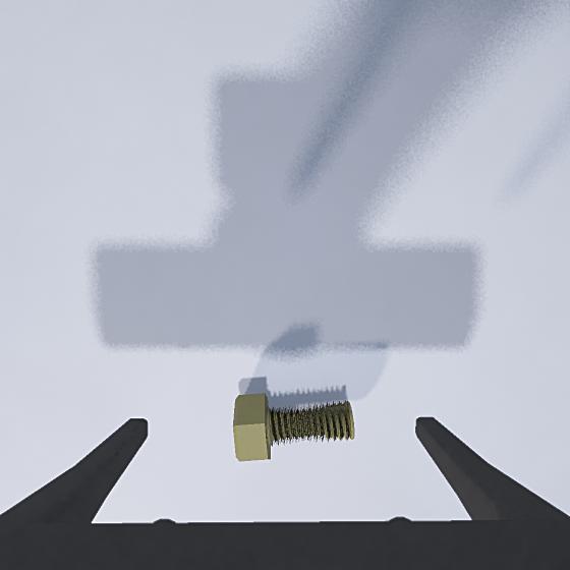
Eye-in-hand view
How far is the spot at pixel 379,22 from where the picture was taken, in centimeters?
15.2 cm.
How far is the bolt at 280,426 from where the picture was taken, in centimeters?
14.8 cm.
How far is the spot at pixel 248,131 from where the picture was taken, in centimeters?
15.6 cm.
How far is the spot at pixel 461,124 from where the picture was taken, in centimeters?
15.6 cm.
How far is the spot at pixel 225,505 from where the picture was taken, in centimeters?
16.9 cm.
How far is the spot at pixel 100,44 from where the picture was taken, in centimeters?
15.3 cm.
